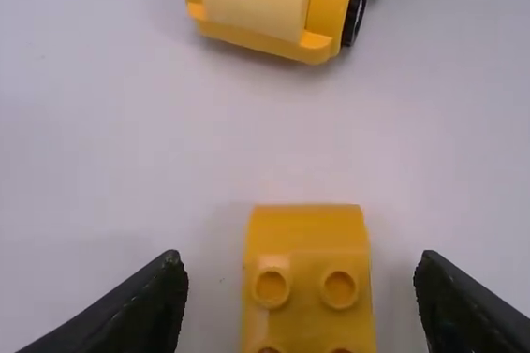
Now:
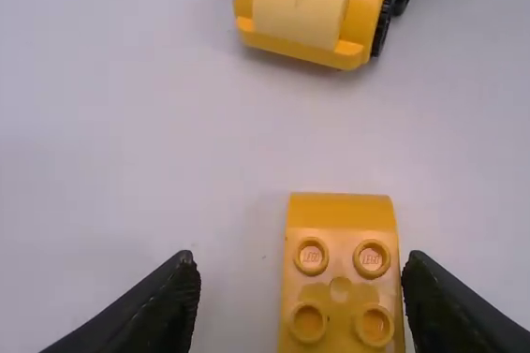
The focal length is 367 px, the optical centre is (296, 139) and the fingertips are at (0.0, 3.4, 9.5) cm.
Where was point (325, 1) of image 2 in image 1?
out of view
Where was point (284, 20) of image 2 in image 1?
[239, 7]
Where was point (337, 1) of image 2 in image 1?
out of view
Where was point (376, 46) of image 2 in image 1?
[348, 36]
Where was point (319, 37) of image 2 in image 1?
[281, 27]
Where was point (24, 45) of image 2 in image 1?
out of view
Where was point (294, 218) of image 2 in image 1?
[255, 239]
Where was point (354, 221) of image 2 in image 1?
[317, 243]
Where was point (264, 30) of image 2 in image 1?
[218, 18]
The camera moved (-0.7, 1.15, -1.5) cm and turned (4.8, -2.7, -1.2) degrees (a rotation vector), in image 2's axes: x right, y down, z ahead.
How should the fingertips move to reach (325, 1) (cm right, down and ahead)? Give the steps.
Same point in image 1: out of view, so can't triangulate
Estimated depth ≈ 12.3 cm
Right of the camera = (x - centre x) × depth / focal length = (325 - 296) × 12.3 / 367 = 1.0 cm
Down from the camera = (y - centre y) × depth / focal length = (1 - 139) × 12.3 / 367 = -4.6 cm
From the fingertips = (right, down, depth) - fingertips = (1.0, -4.6, 12.3) - (0.0, 3.4, 9.5) = (1.0, -8.0, 2.8) cm
If I closed now, would that point be between the fingertips? no
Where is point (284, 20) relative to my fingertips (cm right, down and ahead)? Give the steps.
Same point in image 1: (239, 7)
Lens distortion: small
Corrected for the turn = (239, 7) rotated by (-4.8, 2.7, 1.2) degrees = (260, 41)
Parallax in x = 260 - 284 = -24 px
Pixels from centre = 260 - 296 = -36 px
Depth = (focal length × move right - pixels from centre × move ahead) / parallax = (367 × (-0.7) - (-36) × (-1.5)) / (-24) = (-256.9 - 54) / (-24) = -310.9 / (-24) = 13.0 cm
Right of the camera = (x - centre x) × depth / focal length = (284 - 296) × 13.0 / 367 = -0.4 cm
Down from the camera = (y - centre y) × depth / focal length = (20 - 139) × 13.0 / 367 = -4.2 cm
From the fingertips = (right, down, depth) - fingertips = (-0.4, -4.2, 13.0) - (0.0, 3.4, 9.5) = (-0.4, -7.6, 3.5) cm
If I closed now, would that point be between the fingertips? no
